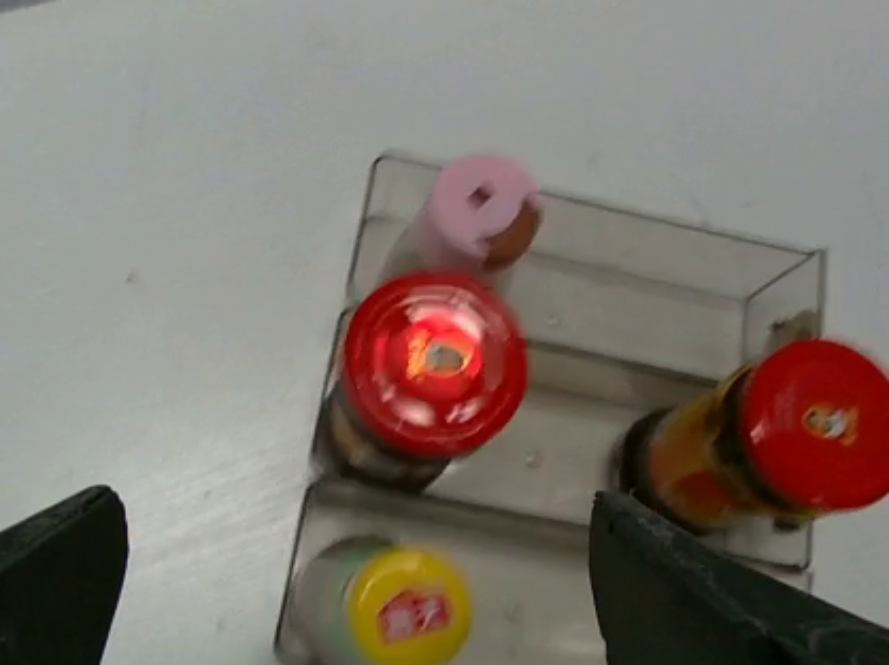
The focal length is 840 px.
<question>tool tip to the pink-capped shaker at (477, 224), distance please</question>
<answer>0.211 metres.</answer>
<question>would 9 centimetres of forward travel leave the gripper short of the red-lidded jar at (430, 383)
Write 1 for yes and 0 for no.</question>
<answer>1</answer>
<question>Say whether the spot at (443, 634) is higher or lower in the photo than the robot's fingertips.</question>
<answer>Lower.</answer>
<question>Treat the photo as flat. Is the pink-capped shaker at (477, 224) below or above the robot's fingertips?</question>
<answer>Above.</answer>
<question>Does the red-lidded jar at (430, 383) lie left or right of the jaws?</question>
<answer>Right.</answer>
